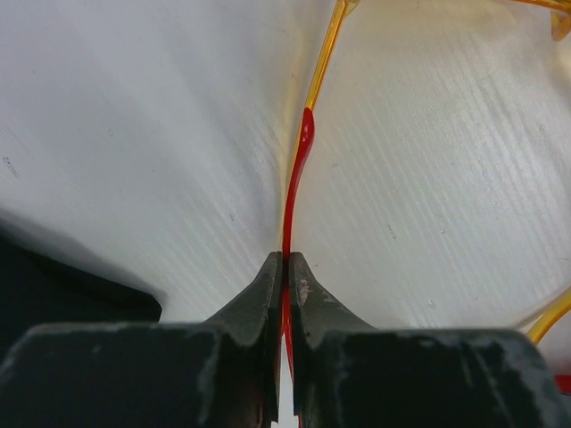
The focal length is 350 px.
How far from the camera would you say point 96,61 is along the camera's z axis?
5.58 inches

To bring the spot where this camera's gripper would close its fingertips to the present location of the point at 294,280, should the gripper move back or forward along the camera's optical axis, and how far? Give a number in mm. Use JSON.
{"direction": "back", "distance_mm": 42}

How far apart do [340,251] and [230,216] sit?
0.175 ft

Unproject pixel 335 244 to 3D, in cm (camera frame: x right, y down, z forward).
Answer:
(2.1, 1.4, 16.0)

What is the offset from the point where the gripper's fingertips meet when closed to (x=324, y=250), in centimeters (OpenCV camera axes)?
(1.8, -0.2, 1.3)

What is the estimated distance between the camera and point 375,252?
0.159 m

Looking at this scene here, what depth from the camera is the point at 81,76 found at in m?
0.145

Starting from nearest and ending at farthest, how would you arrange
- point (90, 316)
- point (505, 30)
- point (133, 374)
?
1. point (133, 374)
2. point (505, 30)
3. point (90, 316)

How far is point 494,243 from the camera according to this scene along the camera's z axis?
149mm

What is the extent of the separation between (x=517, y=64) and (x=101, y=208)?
18.7 centimetres

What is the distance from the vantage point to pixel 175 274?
0.180m

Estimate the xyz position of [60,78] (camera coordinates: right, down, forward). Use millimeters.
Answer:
(-98, -58, 146)

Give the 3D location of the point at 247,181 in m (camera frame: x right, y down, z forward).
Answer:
(-0.019, -0.014, 0.154)

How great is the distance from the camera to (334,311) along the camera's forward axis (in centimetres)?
8.4

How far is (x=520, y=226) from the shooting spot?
145 millimetres

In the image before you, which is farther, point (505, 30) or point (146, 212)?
point (146, 212)

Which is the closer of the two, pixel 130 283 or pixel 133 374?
pixel 133 374

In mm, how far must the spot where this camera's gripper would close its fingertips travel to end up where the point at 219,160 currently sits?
51

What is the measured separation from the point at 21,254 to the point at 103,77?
9.9cm

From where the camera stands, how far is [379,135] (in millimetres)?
138

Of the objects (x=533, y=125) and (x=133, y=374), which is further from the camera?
(x=533, y=125)

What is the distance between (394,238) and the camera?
0.155m

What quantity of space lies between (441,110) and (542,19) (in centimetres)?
4.1

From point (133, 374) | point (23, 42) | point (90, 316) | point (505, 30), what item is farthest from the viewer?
point (90, 316)

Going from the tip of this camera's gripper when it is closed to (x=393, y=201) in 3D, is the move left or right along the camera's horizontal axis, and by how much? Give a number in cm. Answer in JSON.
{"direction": "right", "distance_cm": 4.6}

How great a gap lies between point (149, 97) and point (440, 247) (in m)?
0.141

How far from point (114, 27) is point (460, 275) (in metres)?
0.180
